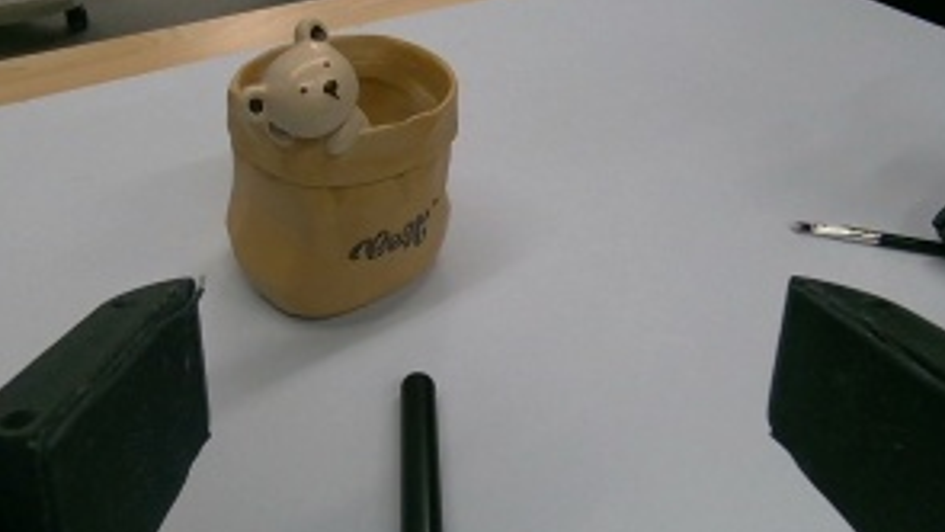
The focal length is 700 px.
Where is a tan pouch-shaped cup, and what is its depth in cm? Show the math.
Position in the image: (337, 216)
Edges: (235, 176), (446, 176)
Size in pixels = 446 - 235 = 211 px
Real size ≈ 7.3 cm
Distance from the camera = focal length * real size / size in pixels = 700 * 7.3 / 211 = 24.2 cm
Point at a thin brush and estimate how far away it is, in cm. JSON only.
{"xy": [844, 232], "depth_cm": 31.9}
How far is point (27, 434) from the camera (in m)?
0.062
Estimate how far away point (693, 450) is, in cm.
22.8
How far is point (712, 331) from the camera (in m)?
0.269
